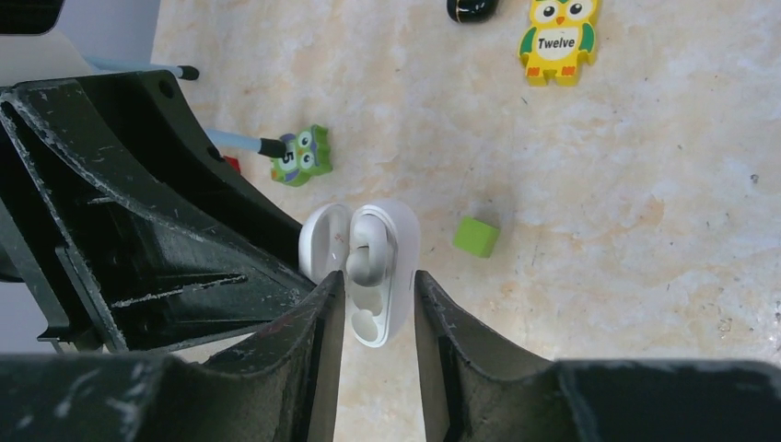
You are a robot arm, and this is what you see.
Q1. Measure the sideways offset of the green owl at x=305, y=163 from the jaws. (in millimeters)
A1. left: 82 mm

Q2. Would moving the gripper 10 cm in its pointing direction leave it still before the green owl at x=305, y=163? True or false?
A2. true

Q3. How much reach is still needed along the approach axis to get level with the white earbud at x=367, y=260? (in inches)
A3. 0.4 in

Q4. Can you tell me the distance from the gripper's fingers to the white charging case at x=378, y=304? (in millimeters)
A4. 18 mm

